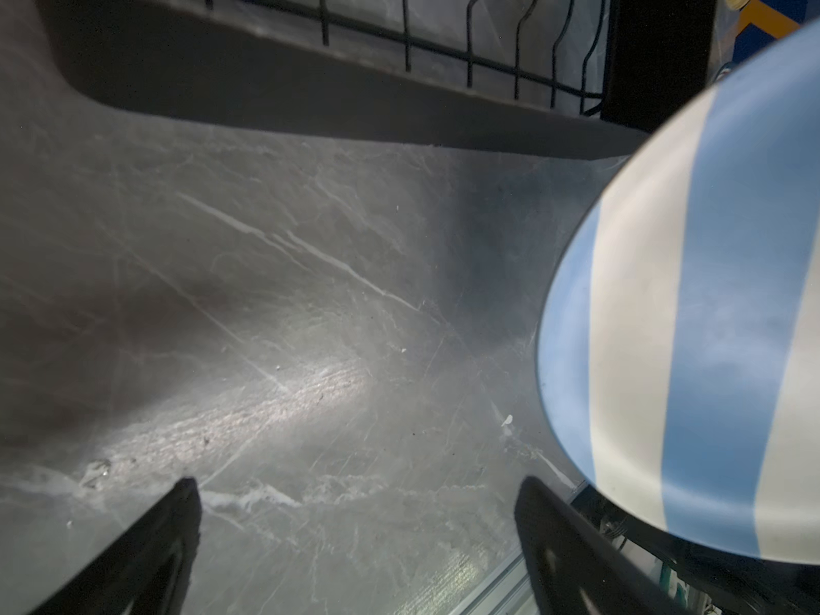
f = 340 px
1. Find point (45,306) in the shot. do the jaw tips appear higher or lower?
lower
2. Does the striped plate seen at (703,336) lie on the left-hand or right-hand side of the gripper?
right
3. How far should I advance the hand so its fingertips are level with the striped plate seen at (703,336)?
about 4.4 cm
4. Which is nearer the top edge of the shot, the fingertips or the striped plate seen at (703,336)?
the striped plate seen at (703,336)
